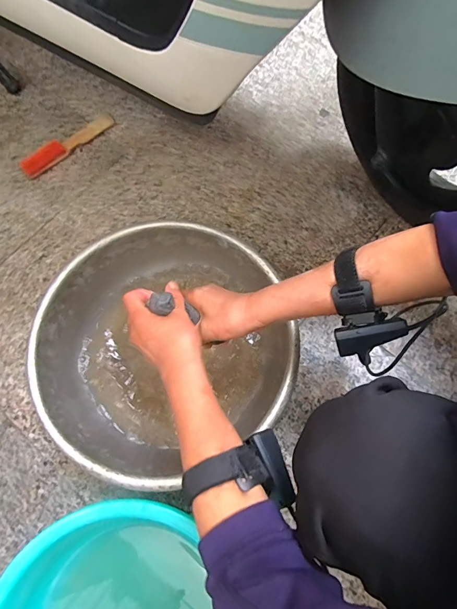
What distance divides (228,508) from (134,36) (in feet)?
1.611

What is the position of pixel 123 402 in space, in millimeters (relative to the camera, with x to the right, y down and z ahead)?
(-164, 154, 552)

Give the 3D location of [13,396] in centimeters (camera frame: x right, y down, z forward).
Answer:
(-36.1, 15.5, 59.0)

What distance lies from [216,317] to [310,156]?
19.43 inches

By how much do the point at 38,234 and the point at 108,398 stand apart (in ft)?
1.160

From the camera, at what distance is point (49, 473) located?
0.556 meters

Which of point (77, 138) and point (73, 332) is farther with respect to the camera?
point (77, 138)

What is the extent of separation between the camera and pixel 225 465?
0.291 m

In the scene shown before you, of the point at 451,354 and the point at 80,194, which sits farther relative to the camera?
the point at 80,194

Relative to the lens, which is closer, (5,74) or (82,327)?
(82,327)

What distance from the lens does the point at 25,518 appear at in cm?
53.7

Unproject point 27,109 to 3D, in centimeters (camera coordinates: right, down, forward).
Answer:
(-43.5, -42.1, 76.0)

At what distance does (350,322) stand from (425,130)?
1.027 feet

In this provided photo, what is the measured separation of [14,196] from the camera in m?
0.700

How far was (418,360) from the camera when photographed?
0.597 metres

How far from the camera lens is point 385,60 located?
34.9 cm

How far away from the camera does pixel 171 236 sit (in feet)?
1.831

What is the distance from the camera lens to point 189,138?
73.2cm

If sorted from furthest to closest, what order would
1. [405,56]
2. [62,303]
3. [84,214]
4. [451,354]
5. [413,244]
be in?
[84,214] → [451,354] → [62,303] → [405,56] → [413,244]

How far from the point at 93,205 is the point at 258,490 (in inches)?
24.07

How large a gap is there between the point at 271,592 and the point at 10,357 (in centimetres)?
56.7

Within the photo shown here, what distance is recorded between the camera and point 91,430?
0.509m

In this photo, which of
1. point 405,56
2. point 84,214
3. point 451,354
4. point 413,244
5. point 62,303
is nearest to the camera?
point 413,244
